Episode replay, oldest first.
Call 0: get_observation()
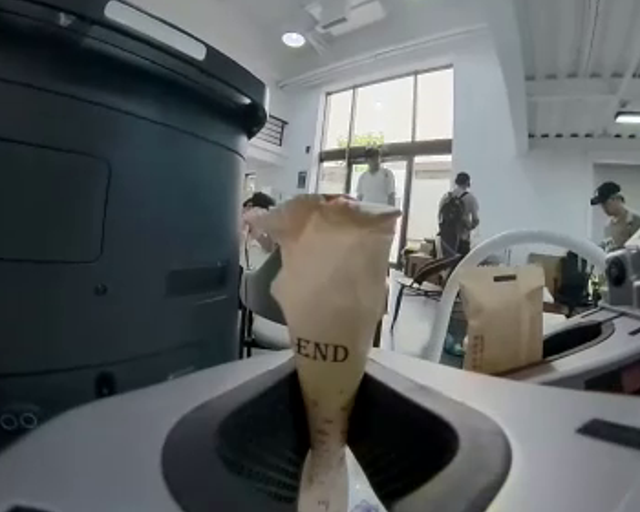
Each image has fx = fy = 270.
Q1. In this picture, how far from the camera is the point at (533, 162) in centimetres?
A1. 352.4

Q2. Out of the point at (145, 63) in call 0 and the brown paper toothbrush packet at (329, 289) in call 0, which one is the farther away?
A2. point at (145, 63) in call 0

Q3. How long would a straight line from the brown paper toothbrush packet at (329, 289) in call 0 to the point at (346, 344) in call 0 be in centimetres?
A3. 1.7

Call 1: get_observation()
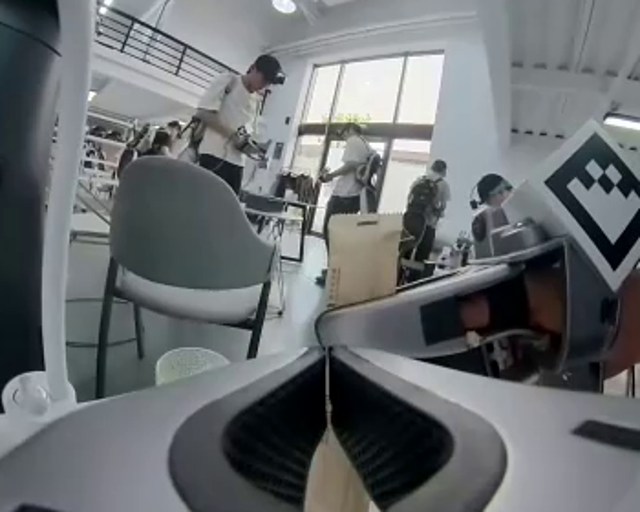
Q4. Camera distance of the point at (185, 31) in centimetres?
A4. 408.2

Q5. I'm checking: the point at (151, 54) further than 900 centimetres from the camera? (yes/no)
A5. no

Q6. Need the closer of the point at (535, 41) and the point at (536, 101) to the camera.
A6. point at (535, 41)

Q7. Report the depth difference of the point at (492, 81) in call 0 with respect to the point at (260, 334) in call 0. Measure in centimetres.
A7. 272.3

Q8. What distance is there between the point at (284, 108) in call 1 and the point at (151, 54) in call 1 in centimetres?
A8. 313.5

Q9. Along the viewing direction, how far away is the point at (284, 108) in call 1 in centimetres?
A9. 588.9

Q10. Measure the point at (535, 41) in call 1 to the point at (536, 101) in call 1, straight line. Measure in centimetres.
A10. 114.4

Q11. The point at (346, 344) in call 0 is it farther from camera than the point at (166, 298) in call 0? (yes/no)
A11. no

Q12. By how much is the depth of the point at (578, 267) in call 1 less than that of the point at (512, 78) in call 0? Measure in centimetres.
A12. 181.8

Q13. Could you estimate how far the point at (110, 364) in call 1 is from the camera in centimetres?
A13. 92.3

